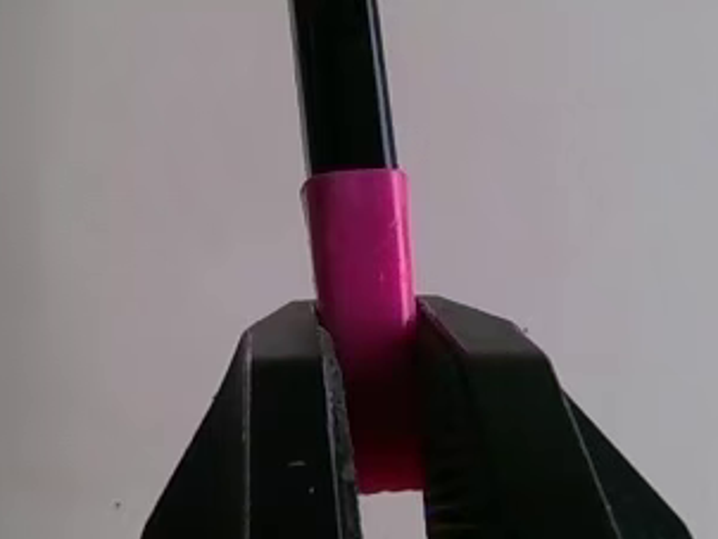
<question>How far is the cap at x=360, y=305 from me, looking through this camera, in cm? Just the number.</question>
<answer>9.2</answer>
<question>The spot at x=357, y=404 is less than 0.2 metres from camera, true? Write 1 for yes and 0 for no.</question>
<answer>1</answer>
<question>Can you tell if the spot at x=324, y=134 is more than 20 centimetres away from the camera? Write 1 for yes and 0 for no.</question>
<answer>0</answer>
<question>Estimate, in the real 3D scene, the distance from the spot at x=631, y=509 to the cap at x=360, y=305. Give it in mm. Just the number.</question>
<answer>33</answer>
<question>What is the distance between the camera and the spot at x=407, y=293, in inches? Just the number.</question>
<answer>3.7</answer>
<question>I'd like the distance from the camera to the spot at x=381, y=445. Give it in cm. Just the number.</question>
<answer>9.2</answer>
